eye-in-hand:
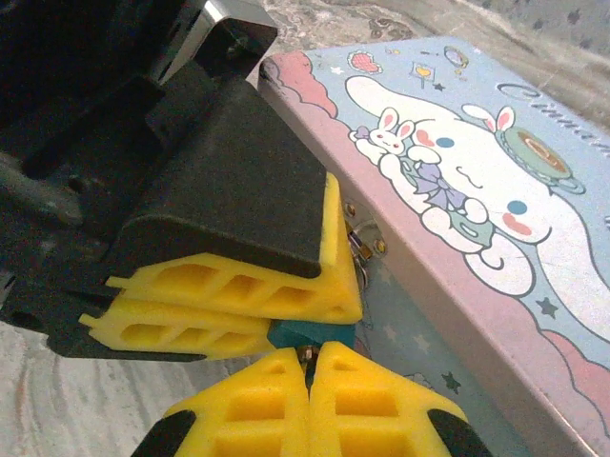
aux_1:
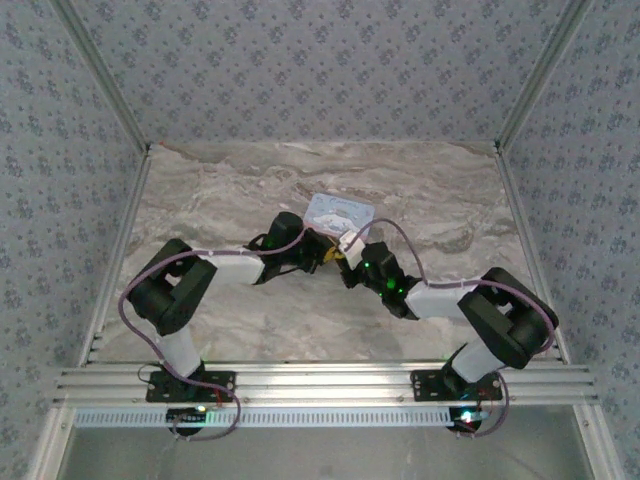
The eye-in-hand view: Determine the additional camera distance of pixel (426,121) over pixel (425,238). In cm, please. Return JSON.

{"value_cm": 3.2}

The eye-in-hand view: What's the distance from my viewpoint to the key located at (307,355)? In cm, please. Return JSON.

{"value_cm": 8.7}

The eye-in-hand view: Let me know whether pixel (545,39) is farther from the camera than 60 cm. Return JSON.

{"value": false}

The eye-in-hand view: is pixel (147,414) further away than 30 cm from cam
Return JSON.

{"value": false}

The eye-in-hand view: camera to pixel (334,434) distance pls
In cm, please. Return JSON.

{"value_cm": 5.7}

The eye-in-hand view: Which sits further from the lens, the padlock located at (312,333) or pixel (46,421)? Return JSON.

{"value": "pixel (46,421)"}

